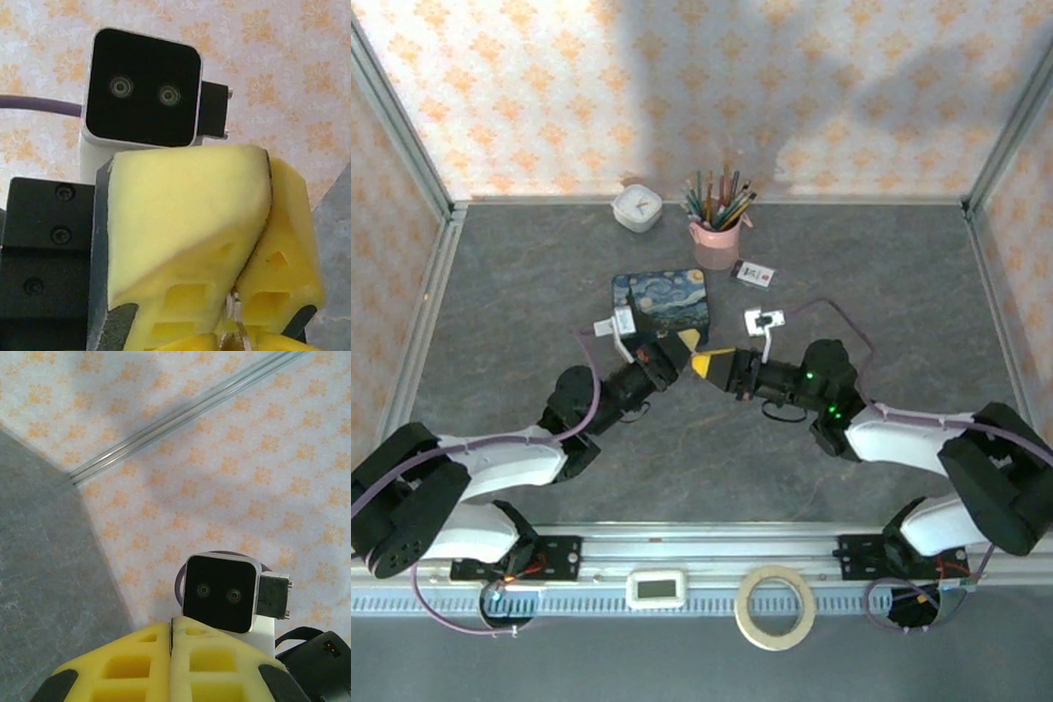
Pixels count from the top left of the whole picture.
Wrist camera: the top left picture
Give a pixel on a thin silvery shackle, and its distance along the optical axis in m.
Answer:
[235, 307], 0.089 m

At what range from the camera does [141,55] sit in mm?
166

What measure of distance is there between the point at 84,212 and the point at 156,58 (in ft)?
0.209

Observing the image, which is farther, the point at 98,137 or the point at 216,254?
the point at 98,137

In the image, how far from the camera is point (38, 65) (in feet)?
2.166

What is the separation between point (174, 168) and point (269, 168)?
20 millimetres

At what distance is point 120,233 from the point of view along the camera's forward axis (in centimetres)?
8.9

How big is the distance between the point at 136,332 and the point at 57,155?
0.614 metres

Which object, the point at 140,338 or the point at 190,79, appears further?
the point at 190,79

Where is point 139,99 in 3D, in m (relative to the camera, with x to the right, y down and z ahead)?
(-0.013, -0.028, 0.165)

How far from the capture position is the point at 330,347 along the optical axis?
0.396 metres

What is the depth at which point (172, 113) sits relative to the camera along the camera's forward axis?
0.168 m

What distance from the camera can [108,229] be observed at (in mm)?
93

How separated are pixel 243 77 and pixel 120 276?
61.3 centimetres

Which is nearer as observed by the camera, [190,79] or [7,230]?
[7,230]

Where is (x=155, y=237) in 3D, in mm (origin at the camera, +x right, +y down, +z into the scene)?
(-4, 12, 84)

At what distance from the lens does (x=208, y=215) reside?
79mm

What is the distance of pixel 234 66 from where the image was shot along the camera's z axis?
2.162 ft
